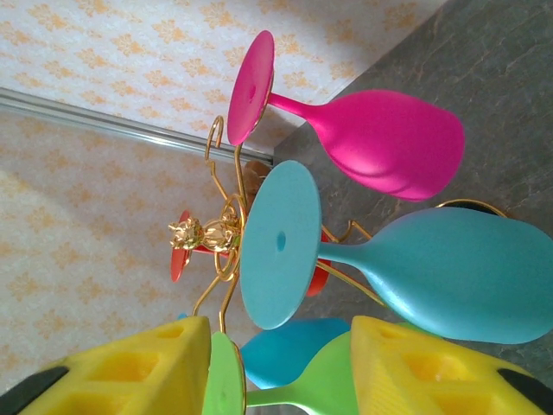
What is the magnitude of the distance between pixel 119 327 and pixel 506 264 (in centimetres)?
79.7

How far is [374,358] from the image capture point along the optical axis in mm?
71

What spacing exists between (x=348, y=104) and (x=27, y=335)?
78.7 cm

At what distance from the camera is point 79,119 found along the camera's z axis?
800 millimetres

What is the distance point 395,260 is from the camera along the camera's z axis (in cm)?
16.9

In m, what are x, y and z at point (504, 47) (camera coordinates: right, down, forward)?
(0.265, -0.185, 0.395)

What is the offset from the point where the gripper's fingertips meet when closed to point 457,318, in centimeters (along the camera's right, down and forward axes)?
(8.6, 2.1, 7.1)

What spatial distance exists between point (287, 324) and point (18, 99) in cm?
80.5

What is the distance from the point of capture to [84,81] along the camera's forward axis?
708mm

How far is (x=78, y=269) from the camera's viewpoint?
0.748m

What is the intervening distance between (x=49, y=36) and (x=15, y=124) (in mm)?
280

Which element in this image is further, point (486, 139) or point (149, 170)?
point (149, 170)

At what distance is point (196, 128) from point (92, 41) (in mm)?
321

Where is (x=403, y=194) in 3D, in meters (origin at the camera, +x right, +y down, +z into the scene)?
(0.100, -0.009, 0.275)

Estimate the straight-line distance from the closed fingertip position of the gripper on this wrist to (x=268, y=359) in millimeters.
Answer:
238

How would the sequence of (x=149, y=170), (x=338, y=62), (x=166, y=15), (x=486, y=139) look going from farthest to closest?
(x=149, y=170)
(x=338, y=62)
(x=166, y=15)
(x=486, y=139)

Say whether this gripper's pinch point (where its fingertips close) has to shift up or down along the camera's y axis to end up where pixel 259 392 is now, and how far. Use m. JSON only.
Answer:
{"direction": "down", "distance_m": 0.075}

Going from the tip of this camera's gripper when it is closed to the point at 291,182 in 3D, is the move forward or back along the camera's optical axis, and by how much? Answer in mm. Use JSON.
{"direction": "forward", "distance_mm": 60}

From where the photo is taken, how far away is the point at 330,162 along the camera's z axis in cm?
69.4

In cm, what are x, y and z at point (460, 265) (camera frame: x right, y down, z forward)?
(8.9, 3.0, 16.5)

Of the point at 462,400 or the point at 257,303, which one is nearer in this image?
the point at 462,400

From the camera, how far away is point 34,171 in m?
0.752

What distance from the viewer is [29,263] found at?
0.710m

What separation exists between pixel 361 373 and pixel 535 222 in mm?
347

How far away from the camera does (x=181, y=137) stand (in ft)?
2.953

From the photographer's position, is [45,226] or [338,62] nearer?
[338,62]

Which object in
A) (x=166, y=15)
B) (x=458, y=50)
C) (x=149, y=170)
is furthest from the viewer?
(x=149, y=170)
